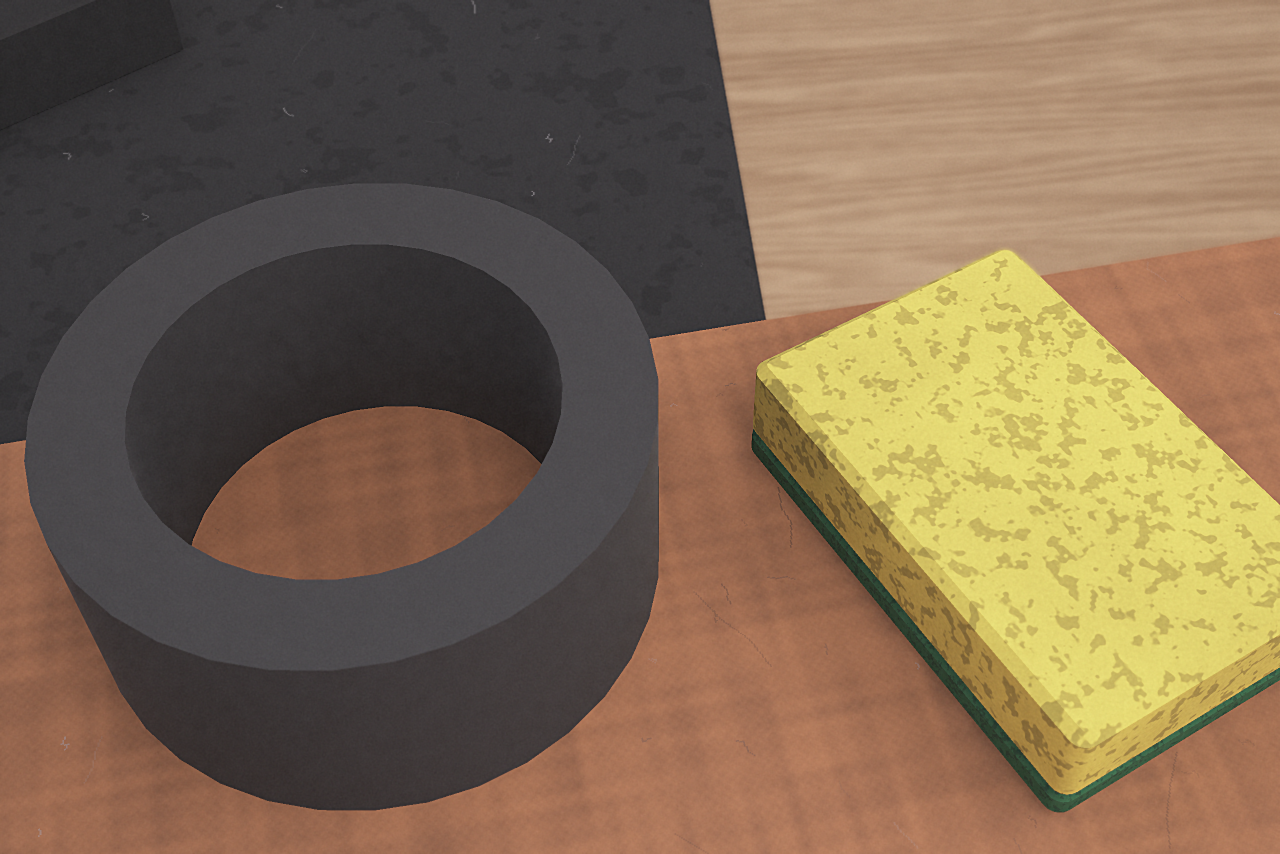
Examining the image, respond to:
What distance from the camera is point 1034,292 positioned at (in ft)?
1.11

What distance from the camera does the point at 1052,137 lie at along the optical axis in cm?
180.2

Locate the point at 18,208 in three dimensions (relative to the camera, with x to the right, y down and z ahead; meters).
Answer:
(-0.147, -0.052, 0.398)

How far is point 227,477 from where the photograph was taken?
0.34 meters

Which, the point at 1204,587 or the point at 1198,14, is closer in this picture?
the point at 1204,587

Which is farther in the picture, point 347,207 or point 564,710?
point 347,207

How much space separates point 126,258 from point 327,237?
0.09m

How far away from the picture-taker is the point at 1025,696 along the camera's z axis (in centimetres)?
28.3

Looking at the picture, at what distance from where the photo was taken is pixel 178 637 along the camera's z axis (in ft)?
0.86

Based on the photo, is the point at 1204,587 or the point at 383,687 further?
the point at 1204,587

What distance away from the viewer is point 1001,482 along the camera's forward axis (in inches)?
12.10

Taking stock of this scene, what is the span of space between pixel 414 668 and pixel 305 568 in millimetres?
73

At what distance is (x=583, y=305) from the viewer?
0.31m

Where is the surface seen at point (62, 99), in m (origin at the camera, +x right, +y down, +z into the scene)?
(-0.144, -0.082, 0.420)

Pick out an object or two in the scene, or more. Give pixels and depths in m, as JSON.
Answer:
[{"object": "sponge", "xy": [1031, 521], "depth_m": 0.302}]

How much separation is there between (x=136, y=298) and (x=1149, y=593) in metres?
0.19

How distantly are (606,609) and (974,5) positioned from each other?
1.78 metres

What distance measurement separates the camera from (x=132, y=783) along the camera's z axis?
30.0cm
